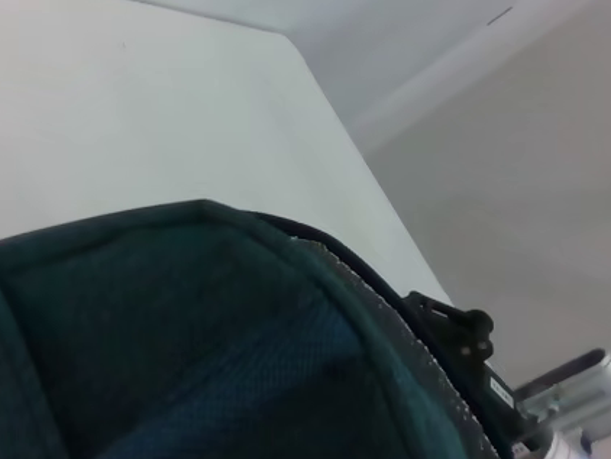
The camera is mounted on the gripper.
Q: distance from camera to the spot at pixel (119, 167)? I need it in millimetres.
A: approximately 551 mm
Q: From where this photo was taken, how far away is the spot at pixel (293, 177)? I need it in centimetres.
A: approximately 75.8 cm
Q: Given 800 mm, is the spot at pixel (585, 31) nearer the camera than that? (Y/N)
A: N
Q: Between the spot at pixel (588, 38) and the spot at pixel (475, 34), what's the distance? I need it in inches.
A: approximately 12.3 in
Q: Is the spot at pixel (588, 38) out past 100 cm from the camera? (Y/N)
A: Y
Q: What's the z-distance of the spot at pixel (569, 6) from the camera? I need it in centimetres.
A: approximately 142.4 cm
